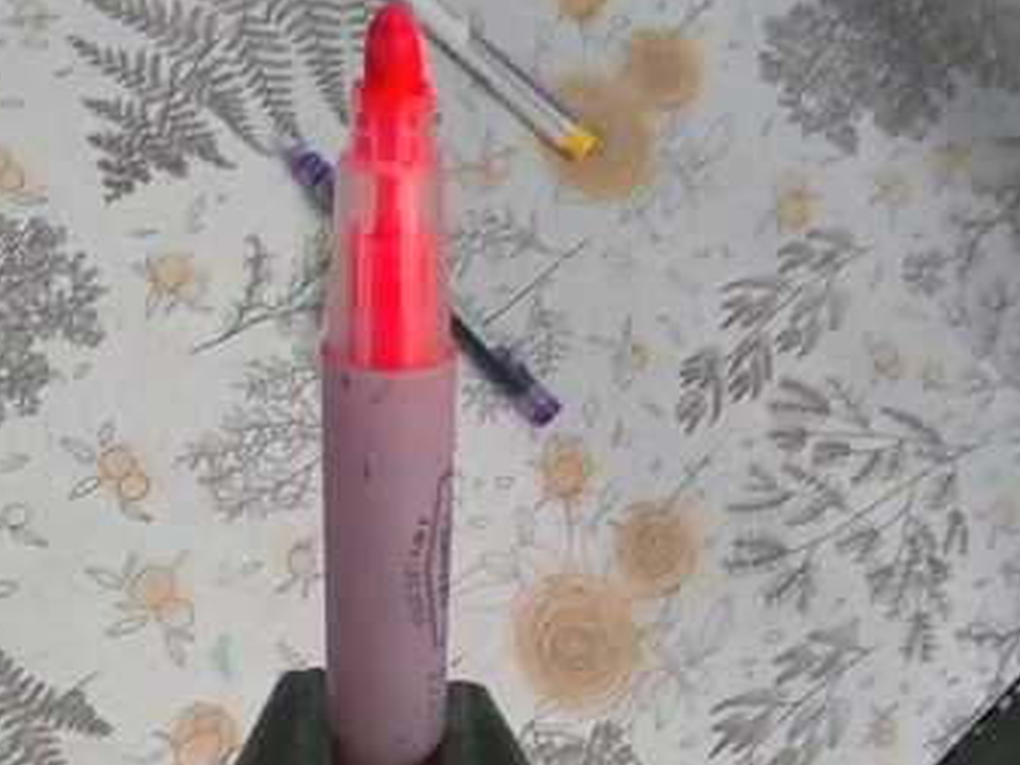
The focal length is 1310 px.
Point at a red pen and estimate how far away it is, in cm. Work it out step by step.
Position in the image: (390, 356)
Edge pixels: (326, 531), (447, 531)
Span in pixels = 447 − 326 = 121 px
Physical span ≈ 1.0 cm
Depth = focal length × physical span / span in pixels = 1310 × 1.0 / 121 = 10.8 cm
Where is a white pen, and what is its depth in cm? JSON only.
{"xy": [523, 98], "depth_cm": 42.7}
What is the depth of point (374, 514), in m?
0.107
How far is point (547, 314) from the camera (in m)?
0.420
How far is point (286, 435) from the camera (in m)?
0.384
